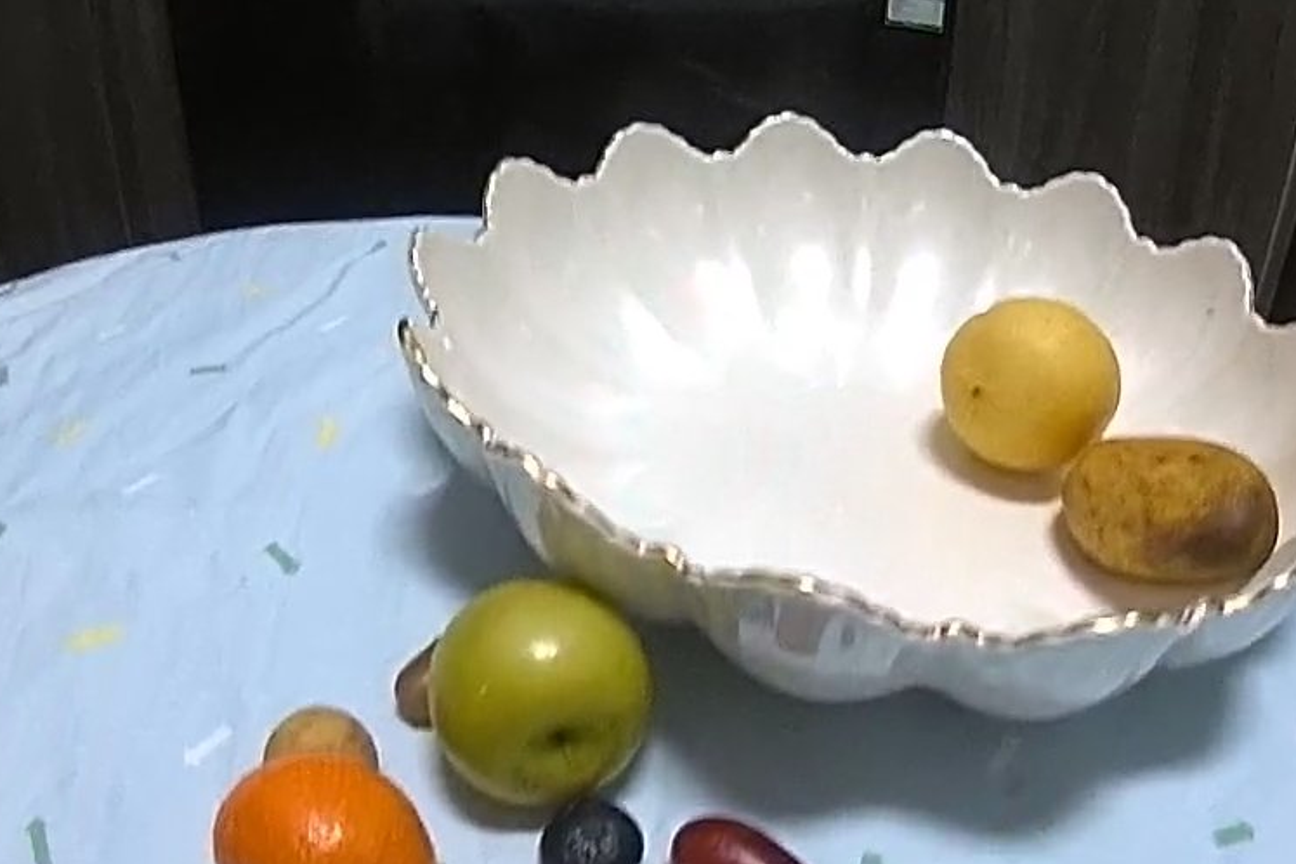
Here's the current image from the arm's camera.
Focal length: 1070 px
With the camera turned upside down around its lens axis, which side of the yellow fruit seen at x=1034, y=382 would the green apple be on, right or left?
Right.
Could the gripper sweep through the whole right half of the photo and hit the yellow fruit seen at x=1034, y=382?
Yes.
